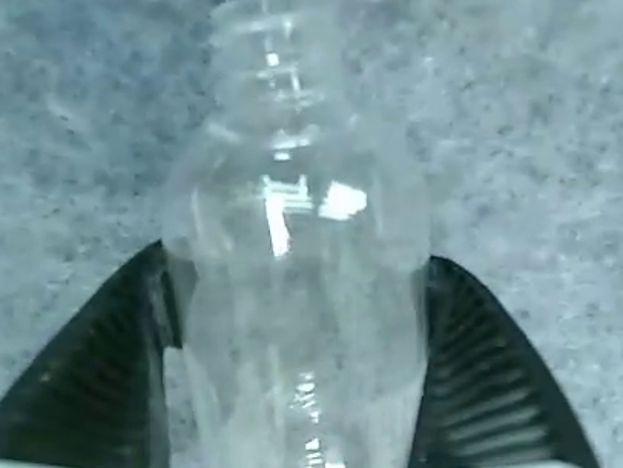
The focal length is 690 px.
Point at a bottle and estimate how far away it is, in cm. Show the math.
Position in the image: (296, 221)
Endpoints: (166, 248), (427, 248)
Span in pixels = 427 − 166 = 261 px
Actual span ≈ 4.9 cm
Depth = focal length × actual span / span in pixels = 690 × 4.9 / 261 = 13.0 cm
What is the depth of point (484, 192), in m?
0.136
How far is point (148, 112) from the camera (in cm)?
12.7
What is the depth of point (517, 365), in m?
0.091
